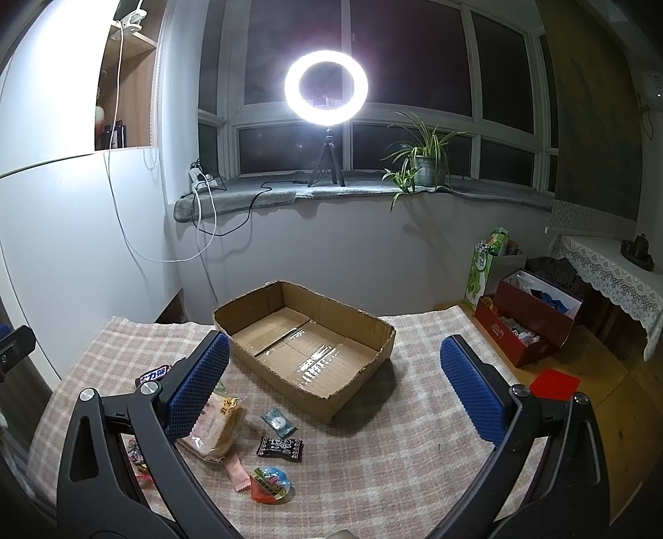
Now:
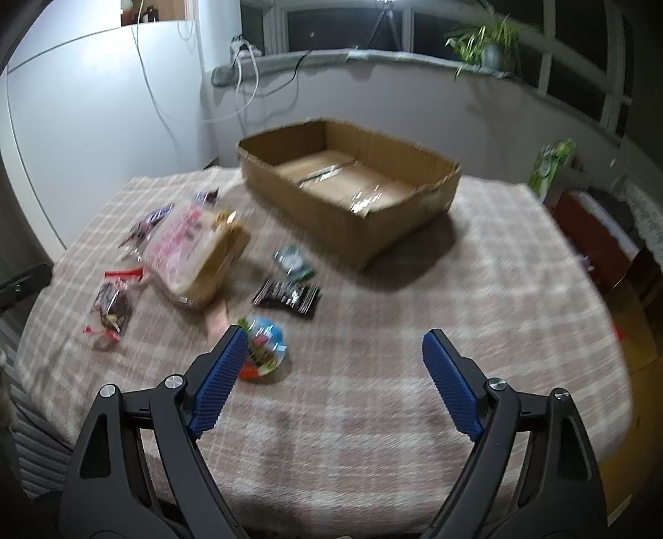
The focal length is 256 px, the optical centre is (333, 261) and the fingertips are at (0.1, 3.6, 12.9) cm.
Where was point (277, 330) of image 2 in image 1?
[282, 473]
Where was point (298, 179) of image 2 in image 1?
[267, 346]
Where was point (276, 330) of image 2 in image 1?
[281, 473]
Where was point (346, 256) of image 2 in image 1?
[315, 416]
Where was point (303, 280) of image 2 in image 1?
[288, 434]
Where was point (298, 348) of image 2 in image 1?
[296, 480]
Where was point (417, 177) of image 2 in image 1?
[362, 336]
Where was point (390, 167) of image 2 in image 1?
[339, 328]
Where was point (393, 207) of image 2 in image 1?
[345, 387]
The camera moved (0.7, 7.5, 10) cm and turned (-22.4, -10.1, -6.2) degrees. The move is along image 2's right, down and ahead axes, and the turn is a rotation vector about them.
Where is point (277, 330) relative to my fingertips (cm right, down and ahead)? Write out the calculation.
In image 1: (282, 473)
Lens distortion: too large to triangulate
Depth by eye ≈ 16.2 cm
Right of the camera ≈ -3.7 cm
Down from the camera ≈ 4.5 cm
From the fingertips = (right, down, depth) - fingertips = (-3.7, 4.5, 16.2) - (0.1, 3.6, 12.9) = (-3.8, 0.9, 3.3) cm
Would closing now pinch that exact spot? no
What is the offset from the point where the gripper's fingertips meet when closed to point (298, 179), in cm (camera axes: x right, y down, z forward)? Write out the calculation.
In image 1: (267, 346)
Lens distortion: too large to triangulate
Depth by eye ≈ 32.8 cm
Right of the camera ≈ -4.6 cm
Down from the camera ≈ -11.0 cm
From the fingertips = (right, down, depth) - fingertips = (-4.6, -11.0, 32.8) - (0.1, 3.6, 12.9) = (-4.7, -14.6, 19.9) cm
Would closing now pinch that exact spot? no
